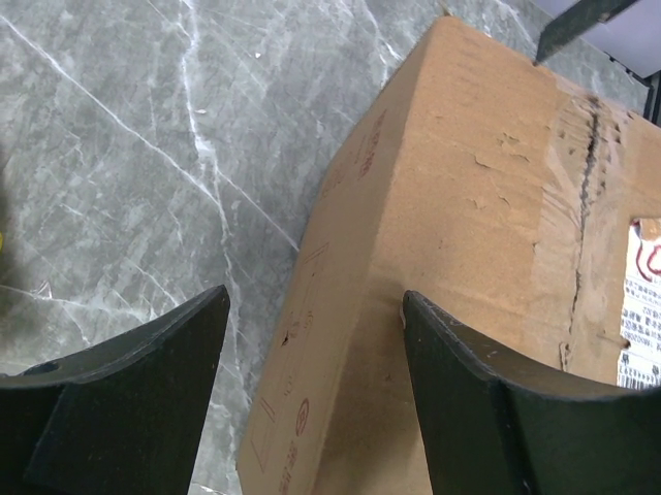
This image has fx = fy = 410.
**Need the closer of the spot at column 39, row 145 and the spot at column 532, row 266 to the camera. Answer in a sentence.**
Looking at the spot at column 39, row 145 and the spot at column 532, row 266, what sits nearer the lens is the spot at column 532, row 266.

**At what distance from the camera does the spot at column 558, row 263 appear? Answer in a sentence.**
Along the camera's viewing axis, the spot at column 558, row 263 is 17.4 centimeters out.

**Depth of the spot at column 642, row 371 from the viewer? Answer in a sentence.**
In this image, the depth of the spot at column 642, row 371 is roughly 18.1 centimeters.

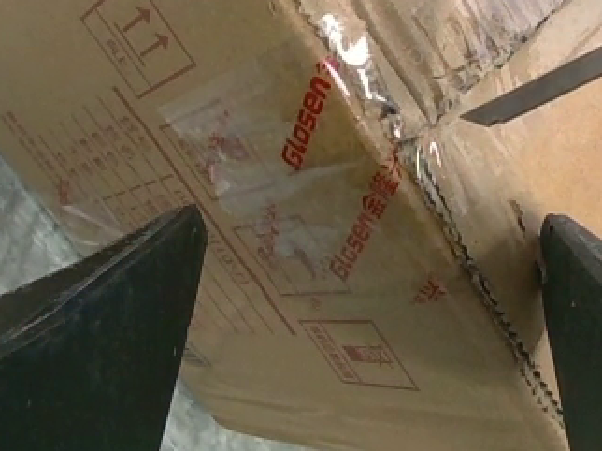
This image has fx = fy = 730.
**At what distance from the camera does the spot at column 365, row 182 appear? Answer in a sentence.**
Along the camera's viewing axis, the spot at column 365, row 182 is 13.4 centimeters out.

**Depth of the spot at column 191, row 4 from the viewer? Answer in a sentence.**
In this image, the depth of the spot at column 191, row 4 is roughly 13.3 centimeters.

